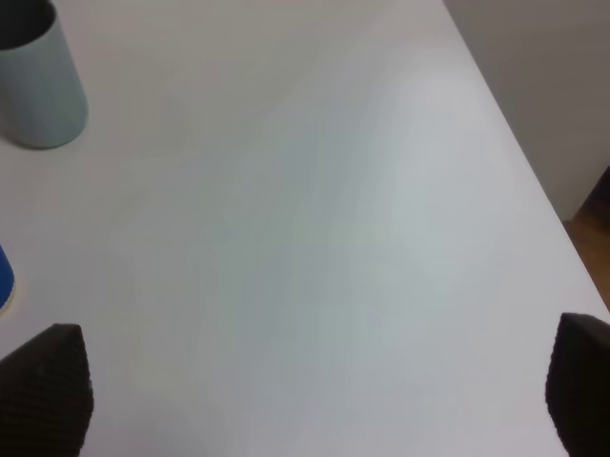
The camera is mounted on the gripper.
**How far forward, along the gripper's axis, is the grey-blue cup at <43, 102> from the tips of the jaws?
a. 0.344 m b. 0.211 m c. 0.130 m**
a

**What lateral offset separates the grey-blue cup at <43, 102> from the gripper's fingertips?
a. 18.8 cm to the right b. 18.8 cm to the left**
b

